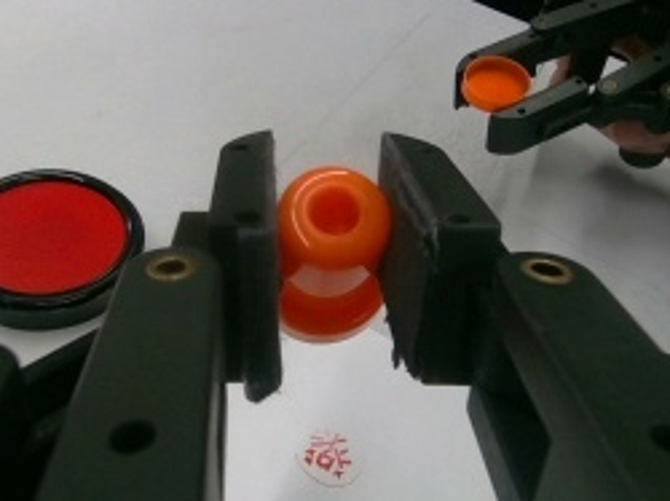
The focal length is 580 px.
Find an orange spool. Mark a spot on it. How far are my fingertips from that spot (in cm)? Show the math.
Where the fingertips would meet: at (312, 213), depth ≈ 10.8 cm
Orange spool: at (330, 204), depth ≈ 10.2 cm
Ahead = object depth - fingertip depth = 10.2 - 10.8 = -0.6 cm
Right of the fingertips ≈ 0.3 cm
Down from the fingertips ≈ -0.1 cm
Straight-line distance = √(ahead² + right² + down²) = √((-0.6)² + 0.3² + (-0.1)²) = 0.7 cm
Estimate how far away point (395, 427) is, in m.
0.201
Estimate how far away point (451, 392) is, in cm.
21.6
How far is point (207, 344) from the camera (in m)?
0.062
